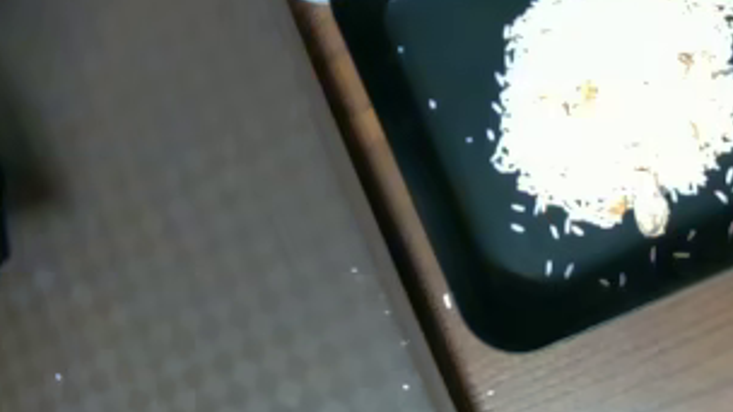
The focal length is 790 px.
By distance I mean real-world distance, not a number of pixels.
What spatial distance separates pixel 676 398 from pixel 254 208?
217 mm

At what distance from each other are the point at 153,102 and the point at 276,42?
7.3cm

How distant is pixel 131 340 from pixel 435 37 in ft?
0.71

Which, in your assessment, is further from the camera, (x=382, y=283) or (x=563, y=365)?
(x=382, y=283)

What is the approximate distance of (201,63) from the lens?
0.41 metres

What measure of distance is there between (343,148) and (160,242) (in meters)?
0.11

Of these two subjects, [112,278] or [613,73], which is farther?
[112,278]

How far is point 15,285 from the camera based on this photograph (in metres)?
0.45

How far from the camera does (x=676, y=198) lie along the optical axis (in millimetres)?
316

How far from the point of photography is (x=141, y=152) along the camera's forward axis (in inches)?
16.53

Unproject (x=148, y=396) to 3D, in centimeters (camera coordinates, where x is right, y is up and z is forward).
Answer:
(-10.8, -9.7, 41.4)

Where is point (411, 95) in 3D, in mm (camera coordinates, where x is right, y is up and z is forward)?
(22, 51, 365)

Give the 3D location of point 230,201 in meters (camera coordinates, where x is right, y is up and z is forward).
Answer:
(-0.064, 0.002, 0.400)

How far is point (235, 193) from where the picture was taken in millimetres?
399

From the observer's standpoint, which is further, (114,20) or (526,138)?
(114,20)

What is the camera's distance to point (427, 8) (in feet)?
1.19

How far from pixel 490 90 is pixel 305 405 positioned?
6.83 inches

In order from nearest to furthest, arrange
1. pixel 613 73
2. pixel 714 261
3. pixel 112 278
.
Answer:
pixel 714 261 < pixel 613 73 < pixel 112 278

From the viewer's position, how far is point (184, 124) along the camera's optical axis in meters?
0.41

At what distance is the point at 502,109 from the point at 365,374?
5.47 inches

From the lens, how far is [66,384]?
432 millimetres

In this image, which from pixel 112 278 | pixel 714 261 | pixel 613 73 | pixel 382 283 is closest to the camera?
pixel 714 261

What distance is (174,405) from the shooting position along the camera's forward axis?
408mm
